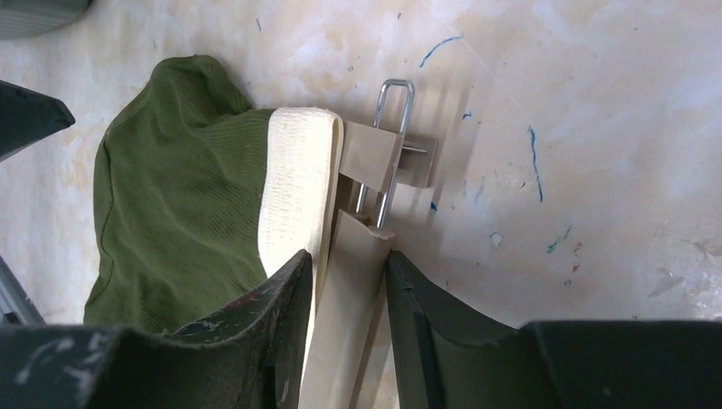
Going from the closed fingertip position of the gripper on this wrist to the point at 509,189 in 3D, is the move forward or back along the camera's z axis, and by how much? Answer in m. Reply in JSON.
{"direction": "back", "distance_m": 0.024}

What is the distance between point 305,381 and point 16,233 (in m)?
0.529

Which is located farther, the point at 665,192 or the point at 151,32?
the point at 151,32

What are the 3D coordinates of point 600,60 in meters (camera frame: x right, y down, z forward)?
(0.071, -0.044, 0.108)

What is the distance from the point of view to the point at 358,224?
0.451 feet

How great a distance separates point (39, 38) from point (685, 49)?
20.28 inches

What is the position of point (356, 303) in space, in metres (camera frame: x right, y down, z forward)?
(-0.002, 0.037, 0.141)

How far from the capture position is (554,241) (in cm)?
11.9

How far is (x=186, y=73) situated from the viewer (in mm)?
208

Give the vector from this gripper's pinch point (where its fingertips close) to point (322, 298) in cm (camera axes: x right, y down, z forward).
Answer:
(-1.2, 1.8, 0.5)

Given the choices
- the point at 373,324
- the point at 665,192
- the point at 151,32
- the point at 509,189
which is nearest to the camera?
the point at 665,192

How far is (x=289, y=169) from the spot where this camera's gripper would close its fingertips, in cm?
4.4

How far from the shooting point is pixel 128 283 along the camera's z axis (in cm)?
28.2

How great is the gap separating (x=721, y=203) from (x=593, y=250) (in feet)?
0.105

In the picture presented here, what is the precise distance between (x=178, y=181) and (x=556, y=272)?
0.693 ft

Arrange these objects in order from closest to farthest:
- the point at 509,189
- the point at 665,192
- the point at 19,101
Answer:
the point at 665,192, the point at 509,189, the point at 19,101

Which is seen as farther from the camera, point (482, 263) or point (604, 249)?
point (482, 263)

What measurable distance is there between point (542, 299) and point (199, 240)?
0.186 m

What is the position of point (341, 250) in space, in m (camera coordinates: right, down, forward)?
(-0.008, 0.017, 0.144)

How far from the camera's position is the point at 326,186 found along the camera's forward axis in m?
0.141

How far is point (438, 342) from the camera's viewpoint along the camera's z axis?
0.205ft

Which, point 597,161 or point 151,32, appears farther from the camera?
point 151,32

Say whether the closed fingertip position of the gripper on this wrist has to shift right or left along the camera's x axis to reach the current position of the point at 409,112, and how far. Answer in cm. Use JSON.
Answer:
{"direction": "right", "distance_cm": 2.3}

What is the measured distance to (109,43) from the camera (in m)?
0.287

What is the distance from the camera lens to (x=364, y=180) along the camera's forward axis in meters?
0.139

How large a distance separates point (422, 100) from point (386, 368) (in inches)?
4.47

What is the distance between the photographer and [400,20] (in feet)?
0.471
